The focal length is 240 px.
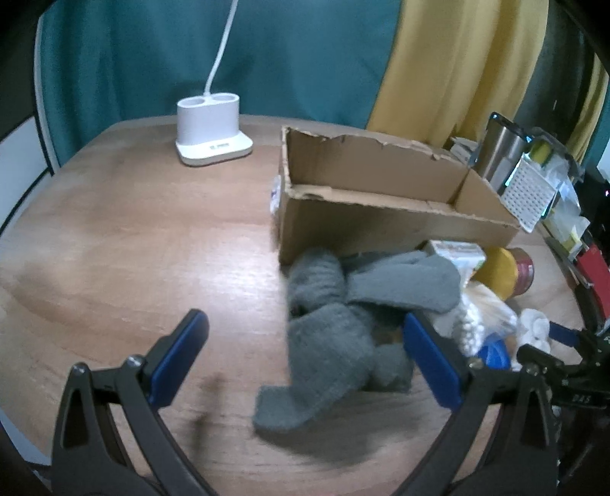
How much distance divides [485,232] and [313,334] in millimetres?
181

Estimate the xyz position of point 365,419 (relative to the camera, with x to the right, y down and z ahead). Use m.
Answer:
(0.037, 0.105, 0.111)

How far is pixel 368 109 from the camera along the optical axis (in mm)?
434

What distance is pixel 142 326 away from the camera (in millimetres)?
126

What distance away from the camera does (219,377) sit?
117mm

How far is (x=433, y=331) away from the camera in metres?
0.086

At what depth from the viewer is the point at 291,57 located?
0.331m

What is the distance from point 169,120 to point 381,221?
1.518ft

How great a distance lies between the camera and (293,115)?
438 millimetres

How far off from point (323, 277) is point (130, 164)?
0.314 meters

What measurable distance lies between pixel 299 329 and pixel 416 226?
109mm

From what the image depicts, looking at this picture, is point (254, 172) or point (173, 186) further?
point (254, 172)

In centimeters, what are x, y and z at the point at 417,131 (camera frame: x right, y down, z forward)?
(27.3, -28.1, 47.0)

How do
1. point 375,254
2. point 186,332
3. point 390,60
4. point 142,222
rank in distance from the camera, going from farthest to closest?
point 390,60, point 142,222, point 375,254, point 186,332

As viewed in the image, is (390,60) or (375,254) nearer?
(375,254)

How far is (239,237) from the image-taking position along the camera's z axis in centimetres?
19.3

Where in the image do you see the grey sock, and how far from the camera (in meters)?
[332, 339], 0.099 meters

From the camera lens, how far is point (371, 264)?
146 millimetres
